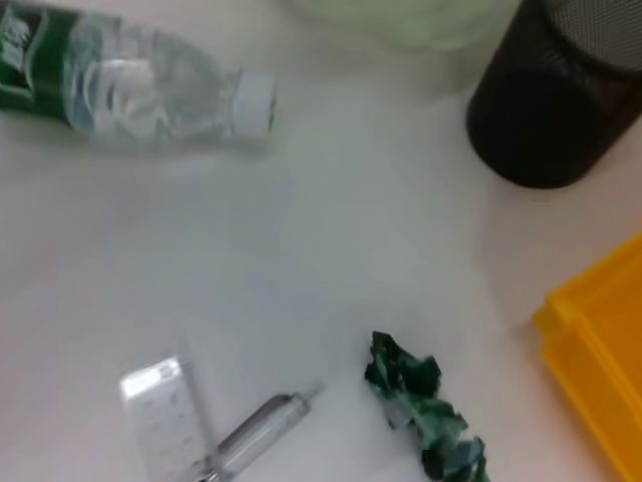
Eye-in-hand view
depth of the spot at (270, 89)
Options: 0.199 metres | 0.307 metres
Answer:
0.307 metres
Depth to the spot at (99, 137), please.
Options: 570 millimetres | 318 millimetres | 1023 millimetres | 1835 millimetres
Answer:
318 millimetres
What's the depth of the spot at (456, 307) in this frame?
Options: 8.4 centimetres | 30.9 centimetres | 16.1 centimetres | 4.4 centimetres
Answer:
30.9 centimetres
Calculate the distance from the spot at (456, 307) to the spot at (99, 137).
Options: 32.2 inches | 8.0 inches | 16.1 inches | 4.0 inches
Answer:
8.0 inches
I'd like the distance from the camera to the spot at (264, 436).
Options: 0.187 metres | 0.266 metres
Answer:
0.266 metres
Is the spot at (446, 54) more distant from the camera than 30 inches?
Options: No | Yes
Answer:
No
